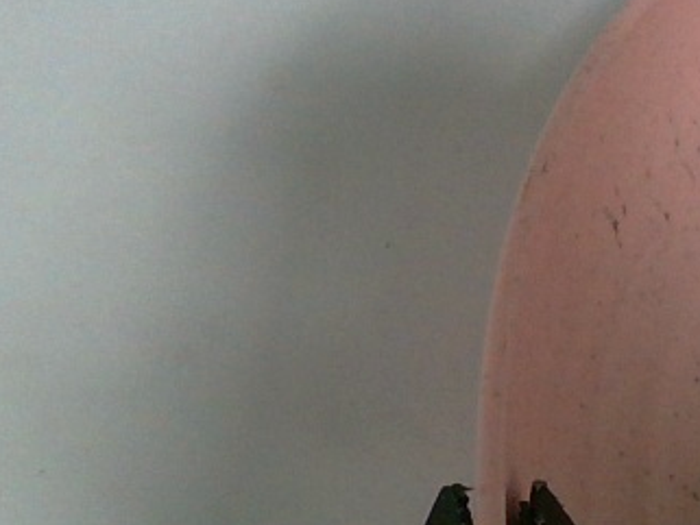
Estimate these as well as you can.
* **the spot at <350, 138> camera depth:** 14.6 centimeters
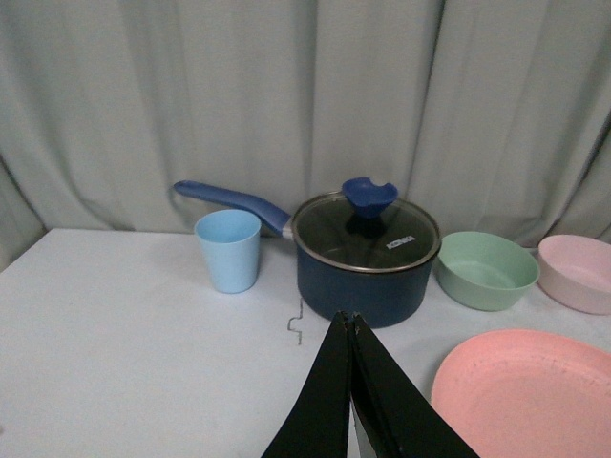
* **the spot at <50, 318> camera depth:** 44.0 centimeters
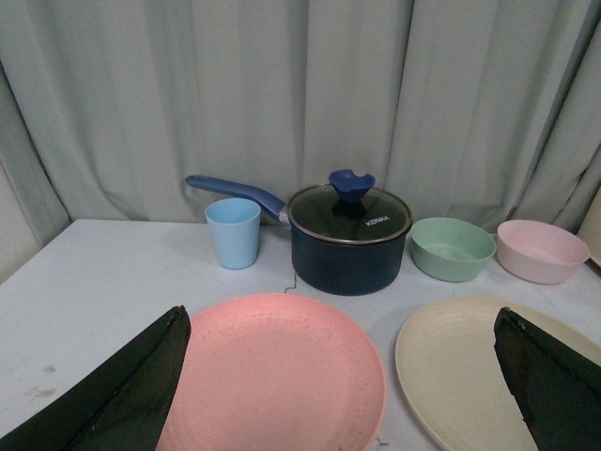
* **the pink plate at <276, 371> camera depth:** 39.6 centimeters
